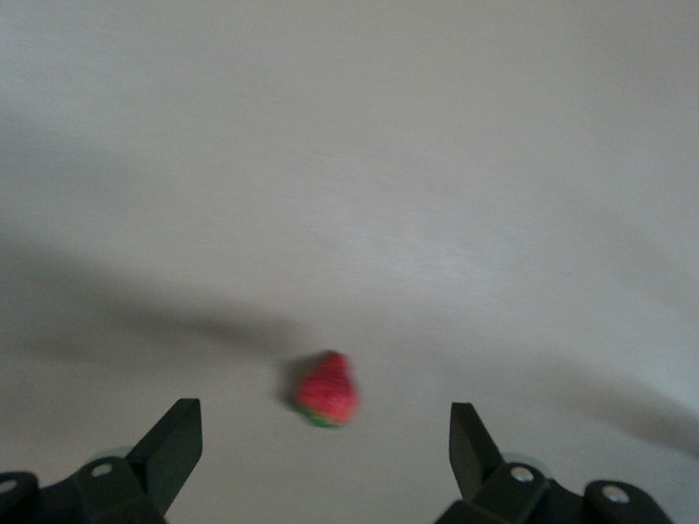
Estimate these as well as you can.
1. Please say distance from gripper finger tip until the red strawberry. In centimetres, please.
5.6
